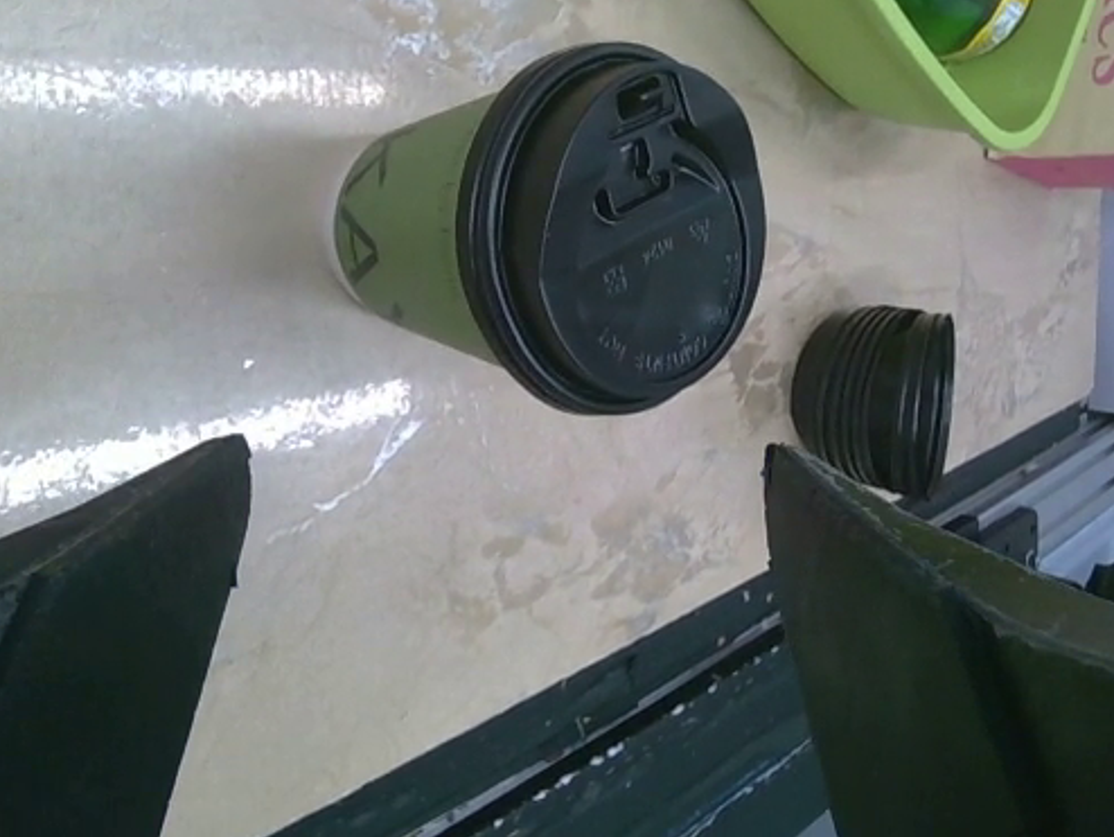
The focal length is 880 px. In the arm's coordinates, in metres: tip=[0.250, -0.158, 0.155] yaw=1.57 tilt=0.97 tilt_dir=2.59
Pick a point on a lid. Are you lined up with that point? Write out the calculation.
Lid: at (634, 226)
Spot straight below the gripper: (224, 368)
Offset right in the image ≈ 0.058 m
Offset up in the image ≈ 0.041 m
Image right, in the arm's axes = (cos(yaw), sin(yaw)) = (cos(1.57), sin(1.57)) = (0.001, 1.000)
Image up, in the arm's axes = (-sin(yaw), cos(yaw)) = (-1.000, 0.001)
Move = offset right · image right + offset up · image up = 0.058 · (0.001, 1.000) + 0.041 · (-1.000, 0.001) = (-0.041, 0.058) m
New position = tip + move = (0.250, -0.158) + (-0.041, 0.058) = (0.209, -0.100) m
Distance to move = √((-0.041)² + 0.058²) = 0.071 m
Lined up (within 0.02 m)? 0.071 ≥ 0.02, so no
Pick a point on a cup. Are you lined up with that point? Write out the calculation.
Cup: at (564, 226)
Spot straight below the gripper: (224, 368)
Offset right in the image ≈ 0.034 m
Offset up in the image ≈ 0.040 m
Image right, in the arm's axes = (cos(yaw), sin(yaw)) = (cos(1.57), sin(1.57)) = (0.001, 1.000)
Image up, in the arm's axes = (-sin(yaw), cos(yaw)) = (-1.000, 0.001)
Move = offset right · image right + offset up · image up = 0.034 · (0.001, 1.000) + 0.040 · (-1.000, 0.001) = (-0.040, 0.034) m
New position = tip + move = (0.250, -0.158) + (-0.040, 0.034) = (0.210, -0.124) m
Distance to move = √((-0.040)² + 0.034²) = 0.052 m
Lined up (within 0.02 m)? 0.052 ≥ 0.02, so no
